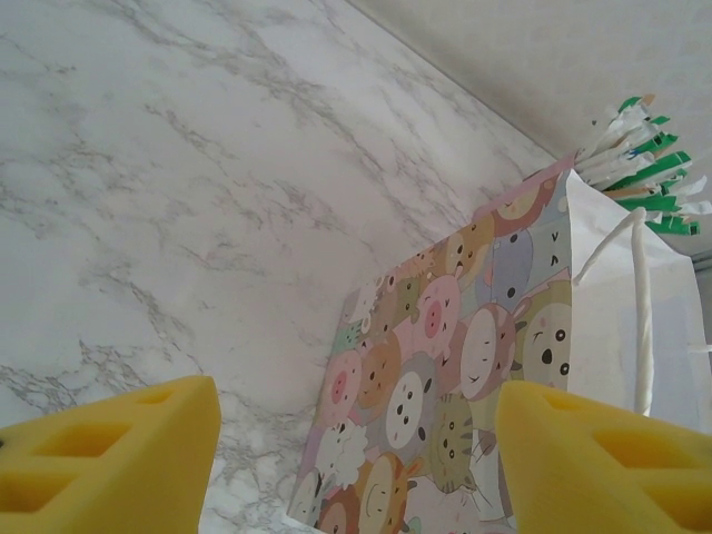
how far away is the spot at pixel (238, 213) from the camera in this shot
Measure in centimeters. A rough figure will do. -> 43 cm
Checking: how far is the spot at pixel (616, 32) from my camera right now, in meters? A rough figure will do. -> 0.58 m
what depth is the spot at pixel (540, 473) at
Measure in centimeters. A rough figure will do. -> 7 cm
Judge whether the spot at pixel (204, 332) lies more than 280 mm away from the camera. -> yes
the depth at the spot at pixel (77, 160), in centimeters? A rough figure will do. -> 37 cm
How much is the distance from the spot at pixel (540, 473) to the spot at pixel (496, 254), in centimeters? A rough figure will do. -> 20 cm
